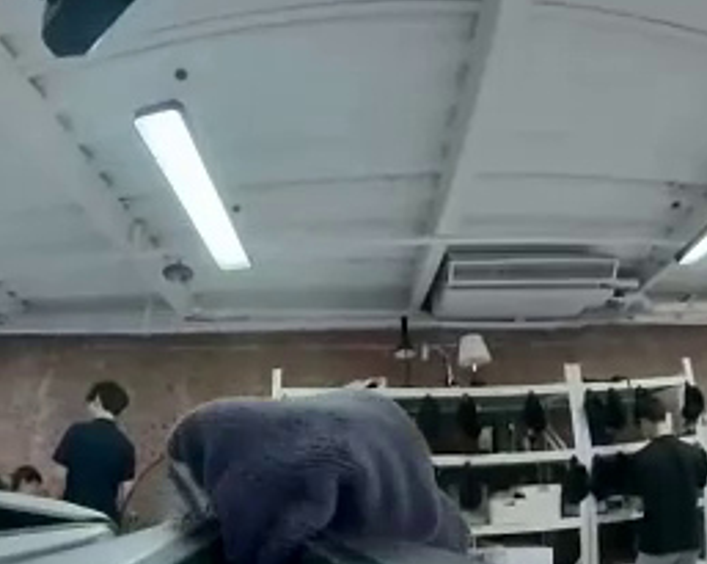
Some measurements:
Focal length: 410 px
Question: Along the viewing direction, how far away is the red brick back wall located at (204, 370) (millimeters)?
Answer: 3252 millimeters

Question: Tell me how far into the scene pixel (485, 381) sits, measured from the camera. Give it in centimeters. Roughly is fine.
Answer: 302 centimeters

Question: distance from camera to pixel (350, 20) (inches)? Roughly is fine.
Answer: 61 inches

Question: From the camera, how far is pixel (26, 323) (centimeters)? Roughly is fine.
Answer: 346 centimeters

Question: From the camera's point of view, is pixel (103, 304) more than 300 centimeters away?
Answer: Yep

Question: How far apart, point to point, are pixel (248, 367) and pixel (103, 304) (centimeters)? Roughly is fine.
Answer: 165 centimeters

